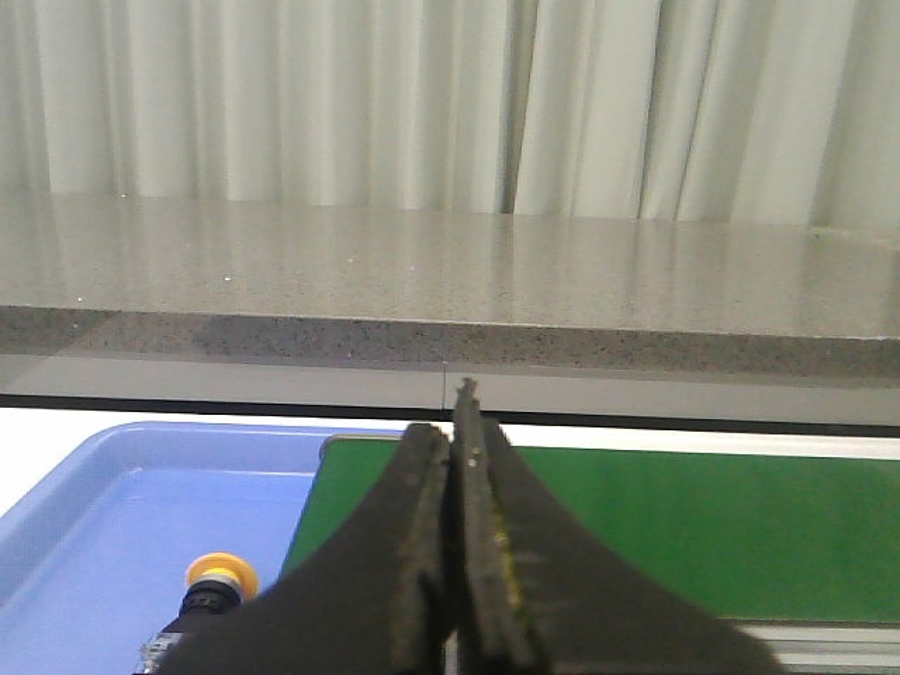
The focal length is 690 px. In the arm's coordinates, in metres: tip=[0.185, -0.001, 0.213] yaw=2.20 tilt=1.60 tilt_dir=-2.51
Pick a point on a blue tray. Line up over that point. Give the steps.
Blue tray: pixel (83, 508)
Spot straight below the gripper: below the image
Offset right in the image ≈ -0.225 m
Offset up in the image ≈ 0.304 m
Image right, in the arm's axes = (cos(yaw), sin(yaw)) = (cos(2.20), sin(2.20)) = (-0.589, 0.808)
Image up, in the arm's axes = (-sin(yaw), cos(yaw)) = (-0.808, -0.589)
Move = offset right × image right + offset up × image up = -0.225 × (-0.589, 0.808) + 0.304 × (-0.808, -0.589) = (-0.113, -0.361) m
Target = tip + move = (0.185, -0.001) + (-0.113, -0.361) = (0.072, -0.362) m
Length of the move = √((-0.113)² + (-0.361)²) = 0.378 m
Lined up already (within 0.02 m)? 0.378 ≥ 0.02, so no
